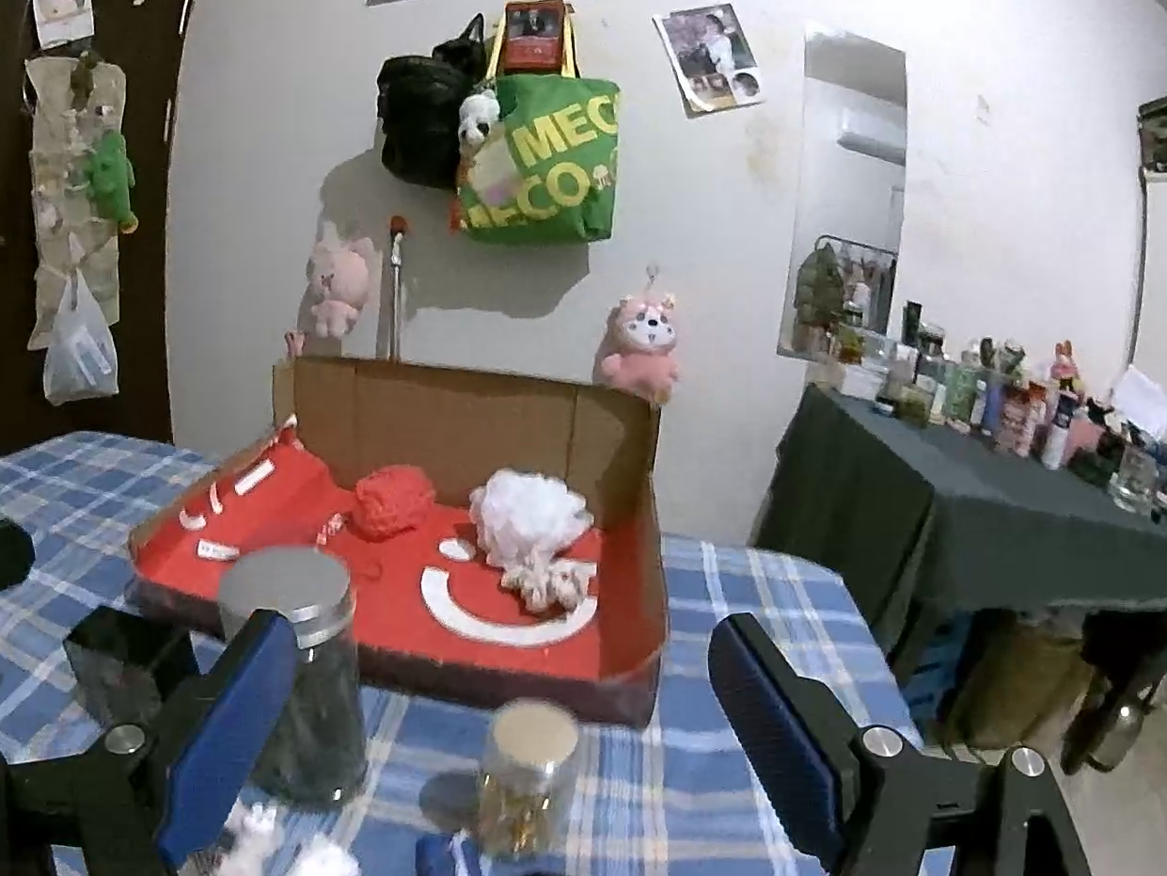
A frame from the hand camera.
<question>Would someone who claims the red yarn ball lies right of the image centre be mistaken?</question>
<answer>Yes</answer>
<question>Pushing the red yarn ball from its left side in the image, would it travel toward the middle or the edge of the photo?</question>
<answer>The middle</answer>
